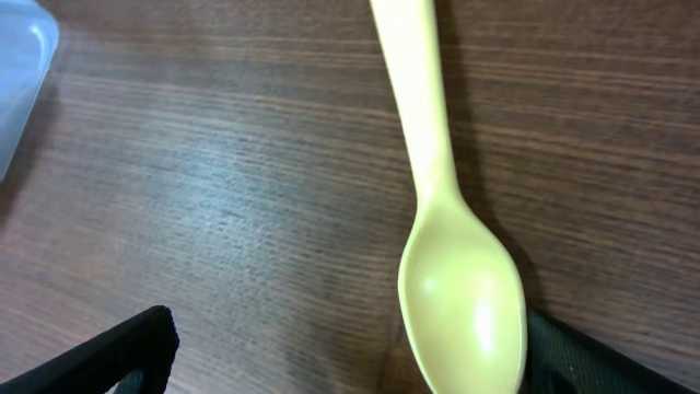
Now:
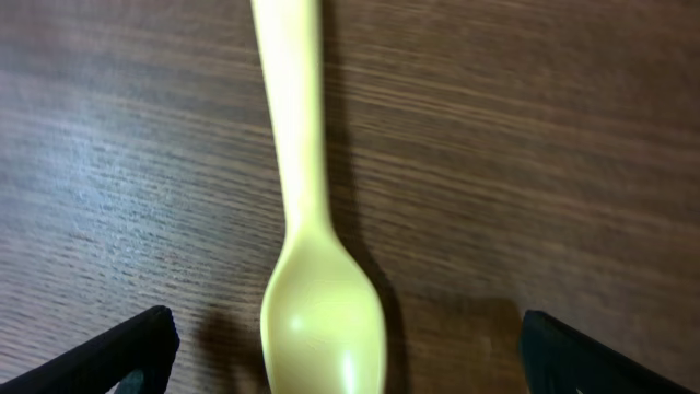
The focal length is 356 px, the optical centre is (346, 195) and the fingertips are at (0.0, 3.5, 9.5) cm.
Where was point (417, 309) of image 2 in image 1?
[546, 280]
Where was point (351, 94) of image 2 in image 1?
[468, 72]
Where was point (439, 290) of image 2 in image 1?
[570, 261]
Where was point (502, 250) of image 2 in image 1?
[645, 220]
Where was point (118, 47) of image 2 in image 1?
[253, 52]
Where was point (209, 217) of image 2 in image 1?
[336, 194]
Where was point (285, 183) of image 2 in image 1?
[412, 153]
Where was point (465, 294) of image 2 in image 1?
[600, 266]
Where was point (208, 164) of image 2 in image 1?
[334, 147]
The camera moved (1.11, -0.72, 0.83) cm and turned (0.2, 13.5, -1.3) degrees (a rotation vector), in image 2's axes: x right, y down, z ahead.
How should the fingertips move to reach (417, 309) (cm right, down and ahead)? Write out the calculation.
Same point in image 1: (546, 280)
Lens distortion: small
Corrected for the turn = (546, 280) rotated by (-0.2, -13.5, 1.3) degrees = (445, 277)
Disparity in y = 277 - 309 = -32 px
Pixels from centre = 277 - 195 = 82 px
Depth = (focal length * move down - pixels from centre * move ahead) / disparity = (356 * (-0.72) - 82 * 0.83) / (-32) = (-256.32 - 68.06) / (-32) = -324.38 / (-32) = 10.1 cm
Right of the camera = (x - centre x) * depth / focal length = (417 - 346) * 10.1 / 356 = 2.0 cm
Down from the camera = (y - centre y) * depth / focal length = (309 - 195) * 10.1 / 356 = 3.2 cm
From the fingertips = (right, down, depth) - fingertips = (2.0, 3.2, 10.1) - (0.0, 3.5, 9.5) = (2.0, -0.3, 0.6) cm
Is that point where the fingertips would close? maybe
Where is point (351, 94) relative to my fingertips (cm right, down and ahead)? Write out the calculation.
Same point in image 1: (468, 72)
Lens distortion: small
Corrected for the turn = (468, 72) rotated by (-0.2, -13.5, 1.3) degrees = (382, 81)
Disparity in x = 382 - 351 = 31 px
Pixels from centre = 382 - 346 = 36 px
Depth = (focal length * move right - pixels from centre * move ahead) / disparity = (356 * 1.11 - 36 * 0.83) / 31 = (395.16 - 29.88) / 31 = 365.28 / 31 = 11.8 cm
Right of the camera = (x - centre x) * depth / focal length = (351 - 346) * 11.8 / 356 = 0.2 cm
Down from the camera = (y - centre y) * depth / focal length = (94 - 195) * 11.8 / 356 = -3.3 cm
From the fingertips = (right, down, depth) - fingertips = (0.2, -3.3, 11.8) - (0.0, 3.5, 9.5) = (0.2, -6.8, 2.3) cm
Is that point where the fingertips would close? no
